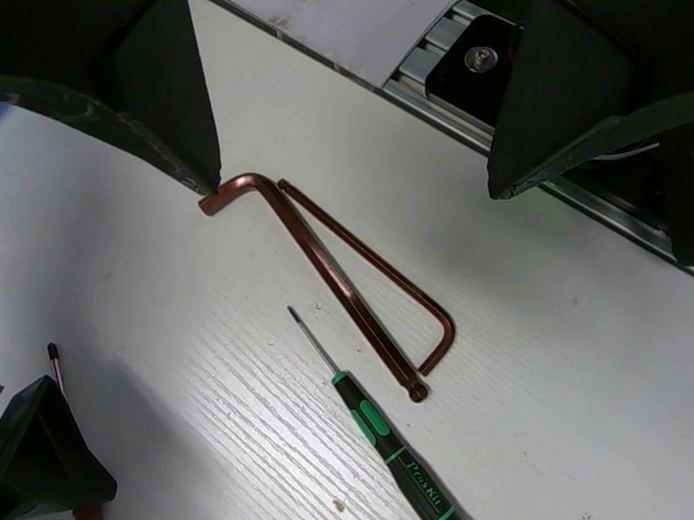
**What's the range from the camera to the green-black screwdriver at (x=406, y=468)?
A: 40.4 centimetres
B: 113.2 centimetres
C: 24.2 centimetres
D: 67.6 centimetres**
C

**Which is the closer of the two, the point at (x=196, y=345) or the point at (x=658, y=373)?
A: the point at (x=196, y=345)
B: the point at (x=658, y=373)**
B

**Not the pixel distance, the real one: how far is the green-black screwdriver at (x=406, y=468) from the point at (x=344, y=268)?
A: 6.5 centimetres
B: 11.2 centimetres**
B

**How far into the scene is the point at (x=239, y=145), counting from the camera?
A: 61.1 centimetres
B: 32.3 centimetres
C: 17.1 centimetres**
B

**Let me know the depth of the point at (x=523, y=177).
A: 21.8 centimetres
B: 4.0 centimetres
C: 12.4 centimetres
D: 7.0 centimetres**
C

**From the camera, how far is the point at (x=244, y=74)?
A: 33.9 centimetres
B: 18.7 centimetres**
A

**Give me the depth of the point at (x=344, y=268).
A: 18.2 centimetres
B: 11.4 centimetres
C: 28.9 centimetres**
C

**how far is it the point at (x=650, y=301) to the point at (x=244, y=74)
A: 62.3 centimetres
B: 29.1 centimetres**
B

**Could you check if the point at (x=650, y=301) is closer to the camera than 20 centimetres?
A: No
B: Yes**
A

